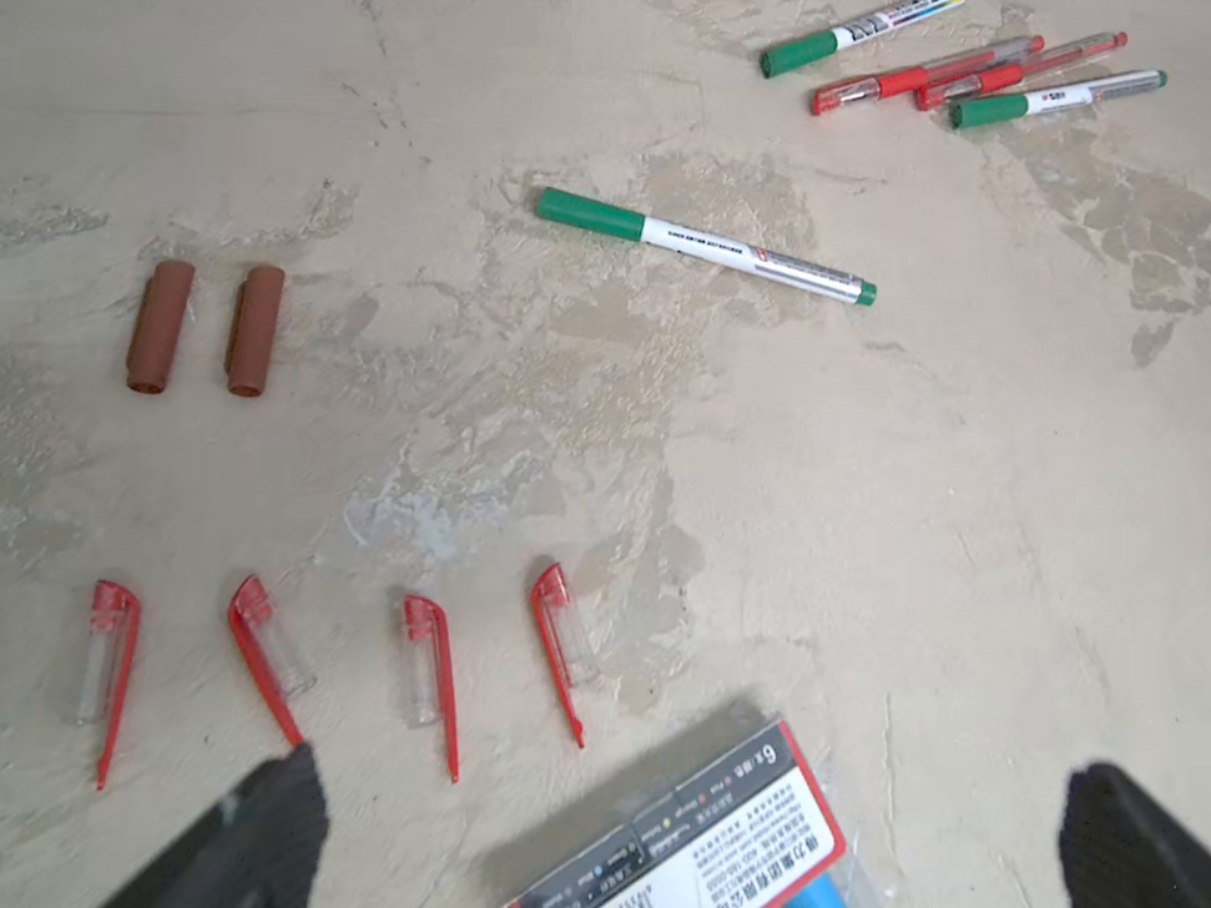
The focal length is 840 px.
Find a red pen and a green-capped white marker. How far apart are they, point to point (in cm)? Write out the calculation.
Red pen: pixel (857, 89), depth: about 39.8 cm
Green-capped white marker: pixel (566, 208), depth: about 33.1 cm
Gap across the image: about 14.2 cm
Depth gap = 39.8 - 33.1 = 6.7 cm
Distance = sqrt(gap across the image^2 + depth gap^2) = sqrt(14.2^2 + 6.7^2) = 15.7 cm
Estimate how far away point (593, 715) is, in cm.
26.4
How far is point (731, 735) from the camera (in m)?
0.271
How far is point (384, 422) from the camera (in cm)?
28.9
